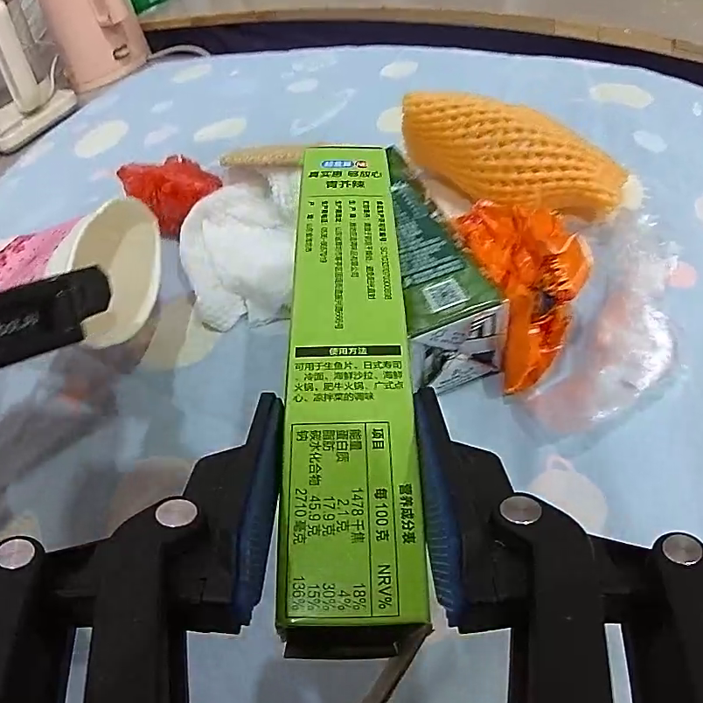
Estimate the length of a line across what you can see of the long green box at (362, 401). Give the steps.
Actual size ~ 2.6 cm
Endpoints: (287, 401), (411, 401)
Size in pixels = 411 - 287 = 124 px
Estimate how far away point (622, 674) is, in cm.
10.8
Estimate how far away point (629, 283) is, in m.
0.212
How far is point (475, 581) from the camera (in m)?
0.067
